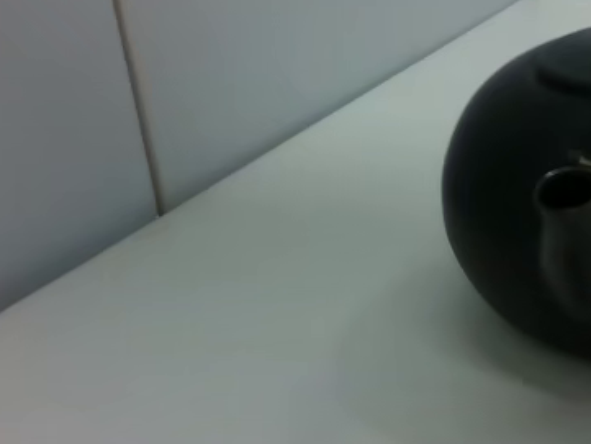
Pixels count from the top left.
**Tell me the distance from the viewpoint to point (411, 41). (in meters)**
0.626 m

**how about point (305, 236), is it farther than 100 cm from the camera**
no

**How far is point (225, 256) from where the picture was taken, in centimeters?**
42.1 cm

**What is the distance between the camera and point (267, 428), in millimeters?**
307 mm

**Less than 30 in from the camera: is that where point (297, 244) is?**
yes

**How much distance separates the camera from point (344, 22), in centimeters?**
56.3 cm

